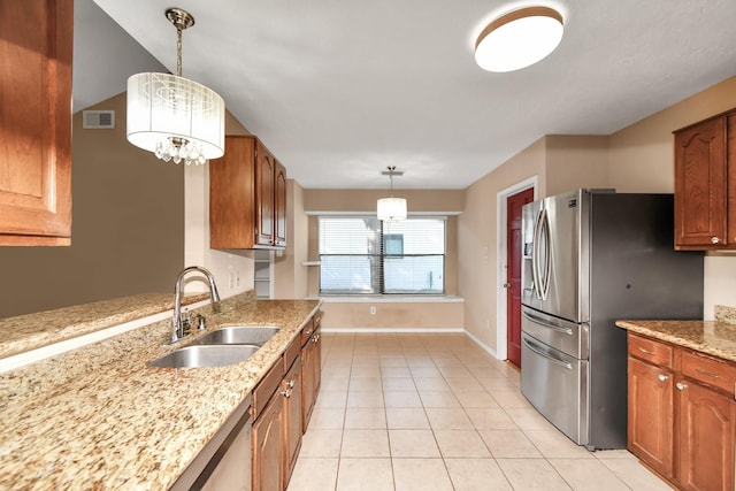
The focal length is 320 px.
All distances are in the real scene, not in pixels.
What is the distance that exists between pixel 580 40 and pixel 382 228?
4448 millimetres

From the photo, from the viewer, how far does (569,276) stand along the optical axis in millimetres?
2348

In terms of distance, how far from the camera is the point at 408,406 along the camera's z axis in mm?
2900

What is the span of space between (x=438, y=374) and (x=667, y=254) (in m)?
2.40

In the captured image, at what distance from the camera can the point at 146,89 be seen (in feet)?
3.89

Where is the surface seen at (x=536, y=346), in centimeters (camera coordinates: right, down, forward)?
(146, 88, 275)

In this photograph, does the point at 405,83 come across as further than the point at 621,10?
Yes

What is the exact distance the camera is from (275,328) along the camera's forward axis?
2.09m

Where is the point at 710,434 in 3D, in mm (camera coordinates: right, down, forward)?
(1758, 969, 1632)

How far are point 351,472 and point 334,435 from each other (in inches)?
16.5

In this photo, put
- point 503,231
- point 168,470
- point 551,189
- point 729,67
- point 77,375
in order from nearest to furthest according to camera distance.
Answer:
point 168,470 → point 77,375 → point 729,67 → point 551,189 → point 503,231

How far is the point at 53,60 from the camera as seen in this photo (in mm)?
880

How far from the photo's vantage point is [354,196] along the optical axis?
5.62m

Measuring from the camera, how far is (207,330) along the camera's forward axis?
1987mm

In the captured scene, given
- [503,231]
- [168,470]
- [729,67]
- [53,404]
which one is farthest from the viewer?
[503,231]

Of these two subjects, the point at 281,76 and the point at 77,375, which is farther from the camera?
the point at 281,76

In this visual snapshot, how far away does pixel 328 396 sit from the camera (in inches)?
122

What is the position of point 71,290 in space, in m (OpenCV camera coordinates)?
(-2.59, 0.39, 2.78)

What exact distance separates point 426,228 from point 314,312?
3838mm

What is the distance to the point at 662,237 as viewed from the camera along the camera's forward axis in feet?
7.41

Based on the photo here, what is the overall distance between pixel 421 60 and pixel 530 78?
770mm

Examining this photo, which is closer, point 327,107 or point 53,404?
point 53,404

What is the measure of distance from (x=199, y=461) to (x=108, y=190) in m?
2.72
